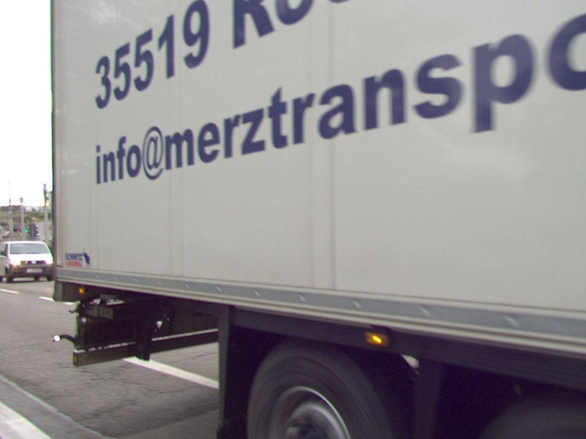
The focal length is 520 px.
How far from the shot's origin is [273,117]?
2186 millimetres

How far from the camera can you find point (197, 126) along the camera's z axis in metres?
2.75

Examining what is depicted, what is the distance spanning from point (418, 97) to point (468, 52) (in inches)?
12.1

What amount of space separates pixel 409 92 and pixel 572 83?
627mm

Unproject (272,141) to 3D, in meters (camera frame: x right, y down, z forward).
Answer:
(-0.07, -0.31, 2.21)

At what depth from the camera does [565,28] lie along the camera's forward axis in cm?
140

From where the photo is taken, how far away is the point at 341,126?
7.00 ft

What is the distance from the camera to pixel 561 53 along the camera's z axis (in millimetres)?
1266

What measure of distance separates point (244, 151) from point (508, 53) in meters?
1.46

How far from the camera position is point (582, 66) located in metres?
1.25

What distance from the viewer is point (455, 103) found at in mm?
1626

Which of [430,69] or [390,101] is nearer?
[390,101]

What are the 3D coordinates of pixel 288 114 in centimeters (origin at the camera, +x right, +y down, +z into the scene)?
(-1, -43, 222)

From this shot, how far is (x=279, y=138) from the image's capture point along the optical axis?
82.3 inches

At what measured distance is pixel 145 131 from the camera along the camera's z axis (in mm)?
3387

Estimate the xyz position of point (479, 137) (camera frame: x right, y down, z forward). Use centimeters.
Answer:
(53, -23, 144)

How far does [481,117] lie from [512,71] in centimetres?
15

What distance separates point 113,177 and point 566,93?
9.90 ft

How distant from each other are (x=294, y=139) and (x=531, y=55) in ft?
4.01
